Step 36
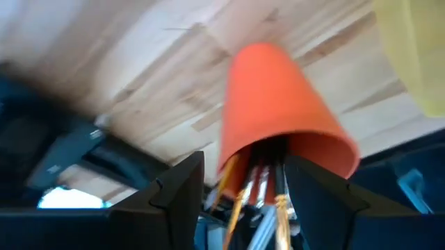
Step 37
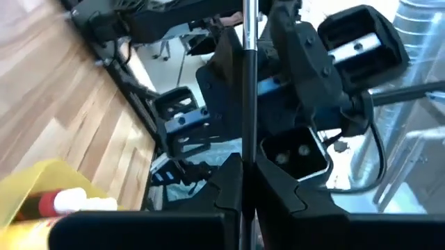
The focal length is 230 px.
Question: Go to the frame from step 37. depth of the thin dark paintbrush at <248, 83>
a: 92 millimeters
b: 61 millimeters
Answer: a

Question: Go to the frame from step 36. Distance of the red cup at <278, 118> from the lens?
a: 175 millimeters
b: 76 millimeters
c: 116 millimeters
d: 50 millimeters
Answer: c

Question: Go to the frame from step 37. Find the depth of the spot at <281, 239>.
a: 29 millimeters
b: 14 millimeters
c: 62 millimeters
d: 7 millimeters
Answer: c

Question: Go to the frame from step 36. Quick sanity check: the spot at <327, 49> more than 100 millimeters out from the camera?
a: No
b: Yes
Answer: b

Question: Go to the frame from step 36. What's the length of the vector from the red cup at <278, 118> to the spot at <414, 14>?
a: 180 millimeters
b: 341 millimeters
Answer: a

